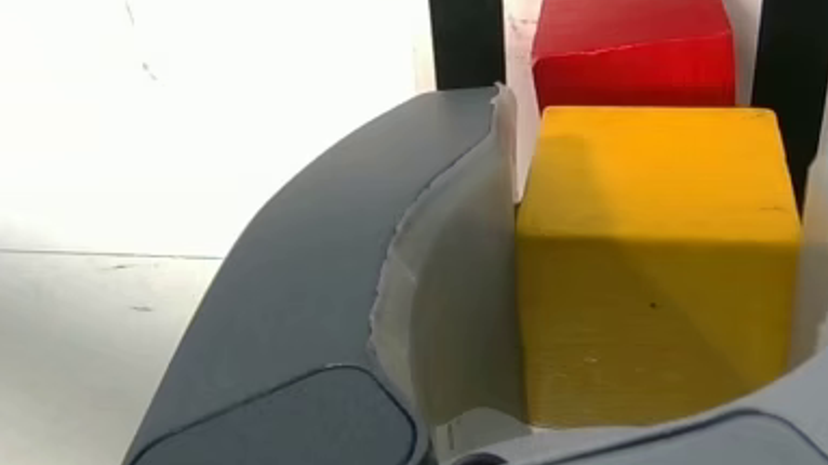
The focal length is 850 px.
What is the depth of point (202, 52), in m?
0.220
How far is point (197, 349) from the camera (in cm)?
7.9
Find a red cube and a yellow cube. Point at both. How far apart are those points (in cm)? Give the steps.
Red cube: pixel (651, 44), depth ≈ 16.5 cm
Yellow cube: pixel (612, 303), depth ≈ 12.5 cm
Gap in the image plane ≈ 4.6 cm
Depth gap = 16.5 - 12.5 = 4.0 cm
Total distance = √(gap in the image plane² + depth gap²) = √(4.6² + 4.0²) = 6.1 cm
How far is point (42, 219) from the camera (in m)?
0.254
